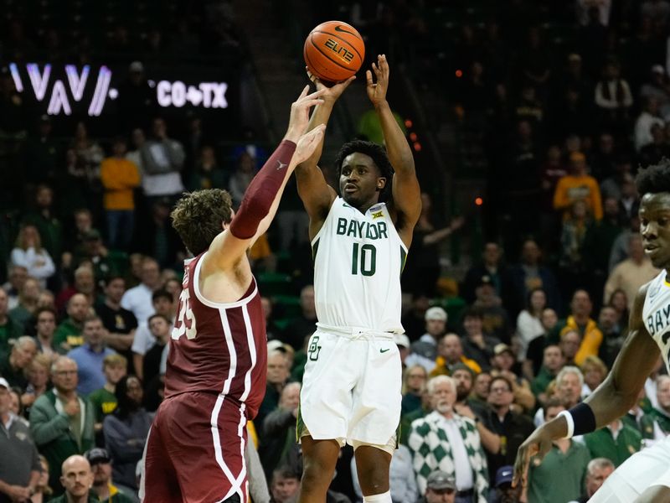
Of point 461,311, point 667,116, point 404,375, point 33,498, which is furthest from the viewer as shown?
point 667,116

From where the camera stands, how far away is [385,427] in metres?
7.51

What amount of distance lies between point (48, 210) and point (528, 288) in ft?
19.6

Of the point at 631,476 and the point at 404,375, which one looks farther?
the point at 404,375

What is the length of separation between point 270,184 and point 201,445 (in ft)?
4.47

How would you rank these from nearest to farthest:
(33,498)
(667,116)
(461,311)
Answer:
(33,498), (461,311), (667,116)

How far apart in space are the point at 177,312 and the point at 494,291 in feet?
31.0

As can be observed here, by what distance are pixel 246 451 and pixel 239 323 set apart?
2.61m

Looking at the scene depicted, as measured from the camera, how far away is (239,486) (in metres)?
6.57

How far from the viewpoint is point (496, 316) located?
50.1 ft

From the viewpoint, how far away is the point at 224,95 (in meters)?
19.7

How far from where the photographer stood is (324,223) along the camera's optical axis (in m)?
7.86

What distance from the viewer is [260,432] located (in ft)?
38.9

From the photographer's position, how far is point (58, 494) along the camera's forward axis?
11.4 m

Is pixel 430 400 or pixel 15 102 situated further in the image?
pixel 15 102

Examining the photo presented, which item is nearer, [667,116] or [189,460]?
[189,460]

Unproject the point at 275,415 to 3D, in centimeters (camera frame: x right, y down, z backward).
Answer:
(-52, 142, -1123)

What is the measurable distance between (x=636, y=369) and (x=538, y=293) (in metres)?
8.89

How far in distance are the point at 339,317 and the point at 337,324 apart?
5cm

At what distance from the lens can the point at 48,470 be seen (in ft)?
37.4

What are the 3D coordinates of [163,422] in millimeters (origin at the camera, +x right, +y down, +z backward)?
(-876, 871, -6613)

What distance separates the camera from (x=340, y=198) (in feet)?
26.2

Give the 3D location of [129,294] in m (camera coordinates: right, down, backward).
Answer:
(-2.28, 0.48, -14.38)
